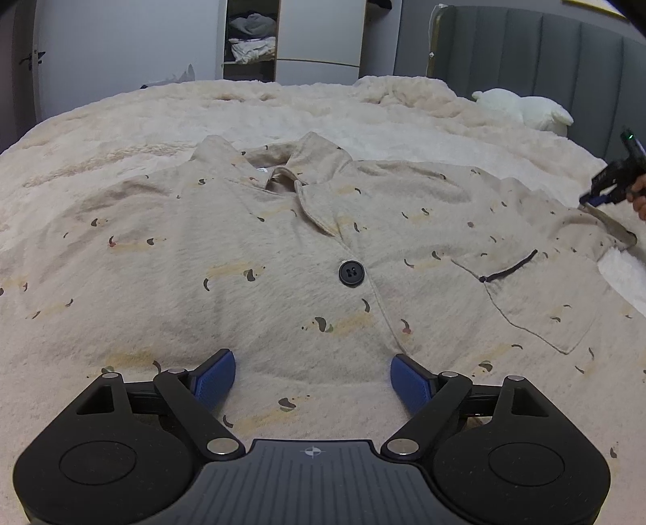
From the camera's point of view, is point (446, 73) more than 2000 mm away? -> No.
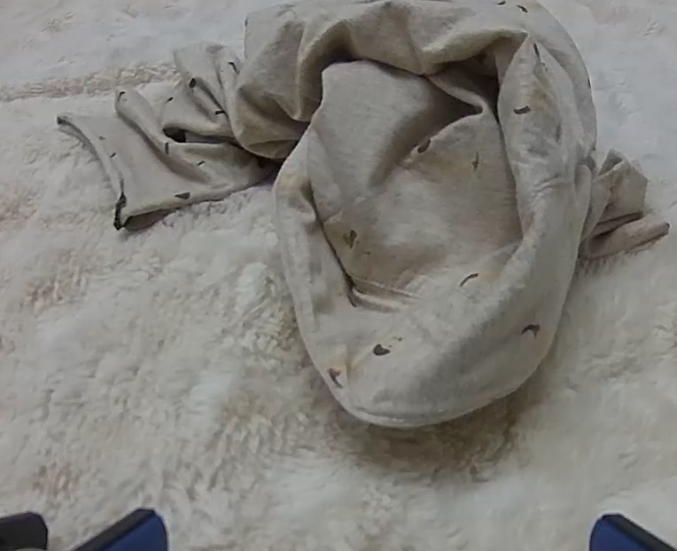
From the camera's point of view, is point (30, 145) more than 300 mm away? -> Yes.
